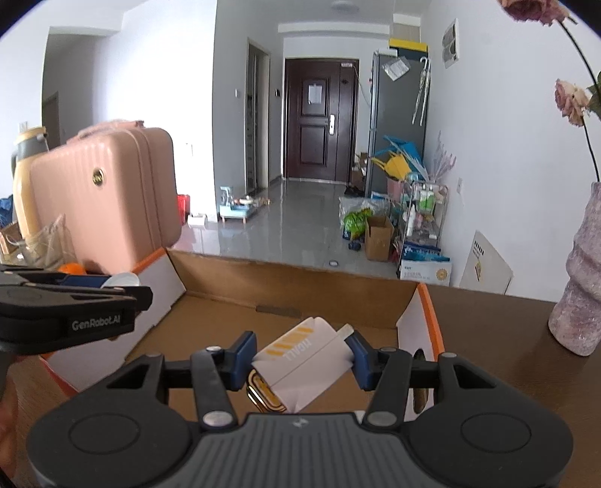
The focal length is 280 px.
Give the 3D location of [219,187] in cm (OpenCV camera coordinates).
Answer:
(-84.4, -86.4, 270.8)

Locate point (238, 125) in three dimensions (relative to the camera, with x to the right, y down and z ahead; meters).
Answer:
(-0.722, -1.663, 2.832)

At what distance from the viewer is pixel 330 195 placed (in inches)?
149.26

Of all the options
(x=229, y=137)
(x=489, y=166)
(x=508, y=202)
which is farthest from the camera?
(x=229, y=137)

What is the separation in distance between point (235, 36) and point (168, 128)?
1269 millimetres

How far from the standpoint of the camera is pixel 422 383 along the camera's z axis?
0.087 meters

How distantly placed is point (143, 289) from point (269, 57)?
4222 millimetres

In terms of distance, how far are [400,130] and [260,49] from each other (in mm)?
2179

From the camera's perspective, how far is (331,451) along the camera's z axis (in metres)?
0.047

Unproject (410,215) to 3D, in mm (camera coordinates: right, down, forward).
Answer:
(723, -372, 1731)

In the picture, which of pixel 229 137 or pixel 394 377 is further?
pixel 229 137

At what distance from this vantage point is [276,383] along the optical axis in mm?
106

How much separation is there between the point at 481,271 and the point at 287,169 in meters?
4.046

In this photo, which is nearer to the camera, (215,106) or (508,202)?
(508,202)

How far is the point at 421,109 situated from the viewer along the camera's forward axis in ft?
7.203

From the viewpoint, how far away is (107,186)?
0.301 m

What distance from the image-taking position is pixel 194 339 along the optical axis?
0.299m

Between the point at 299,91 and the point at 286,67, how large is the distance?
0.498m

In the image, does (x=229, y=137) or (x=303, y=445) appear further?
(x=229, y=137)

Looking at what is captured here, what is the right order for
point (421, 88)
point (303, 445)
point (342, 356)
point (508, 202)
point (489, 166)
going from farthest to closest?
point (421, 88)
point (489, 166)
point (508, 202)
point (342, 356)
point (303, 445)

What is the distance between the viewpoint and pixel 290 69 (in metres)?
3.650

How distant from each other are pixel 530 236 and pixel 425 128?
82.38 inches

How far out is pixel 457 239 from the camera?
1425 millimetres
